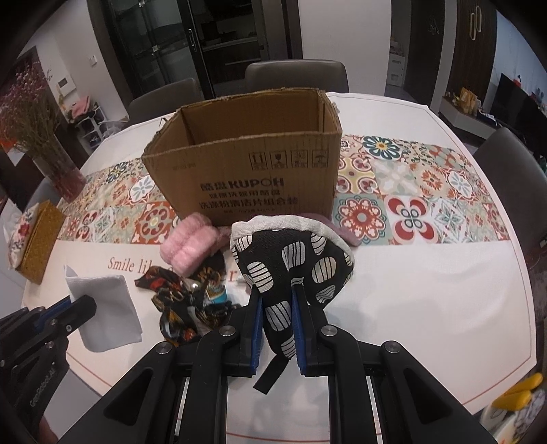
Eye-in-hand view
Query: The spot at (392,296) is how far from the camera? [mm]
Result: 241 mm
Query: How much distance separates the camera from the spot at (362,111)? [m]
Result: 0.503 m
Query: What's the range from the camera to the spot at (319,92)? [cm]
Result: 25.6 cm
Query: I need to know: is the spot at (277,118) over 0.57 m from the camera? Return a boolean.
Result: false
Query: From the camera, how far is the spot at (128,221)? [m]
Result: 0.369 m
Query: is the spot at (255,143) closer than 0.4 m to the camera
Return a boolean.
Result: true
